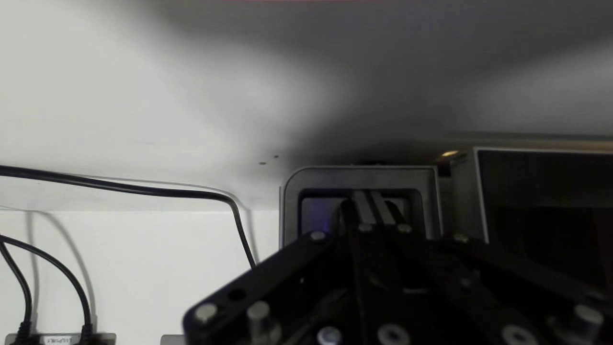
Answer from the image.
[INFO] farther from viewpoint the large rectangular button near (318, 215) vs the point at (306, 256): The large rectangular button near (318, 215)
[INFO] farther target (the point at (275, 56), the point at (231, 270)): The point at (231, 270)
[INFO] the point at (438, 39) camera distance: 9 centimeters
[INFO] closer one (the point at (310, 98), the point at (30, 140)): The point at (310, 98)
